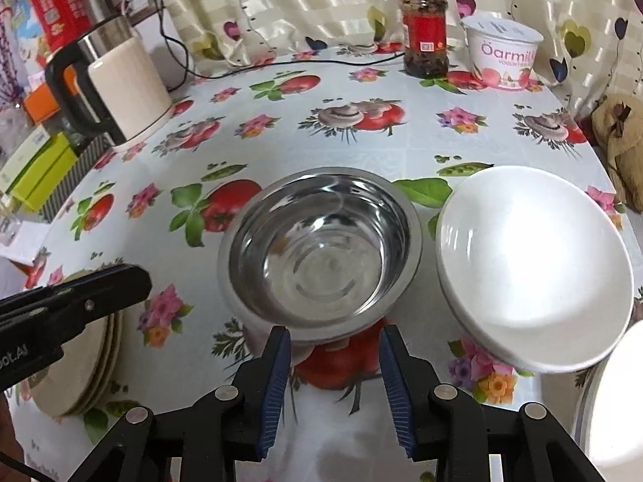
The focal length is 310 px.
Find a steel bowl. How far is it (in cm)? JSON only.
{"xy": [322, 252], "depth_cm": 22.5}
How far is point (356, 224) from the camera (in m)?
0.22
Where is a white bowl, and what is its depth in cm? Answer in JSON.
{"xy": [535, 270], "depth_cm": 14.4}
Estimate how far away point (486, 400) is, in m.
0.15
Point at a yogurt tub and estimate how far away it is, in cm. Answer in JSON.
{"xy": [501, 46], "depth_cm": 26.7}
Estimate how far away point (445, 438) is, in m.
0.06
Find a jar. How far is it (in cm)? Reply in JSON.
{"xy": [424, 3], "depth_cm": 26.3}
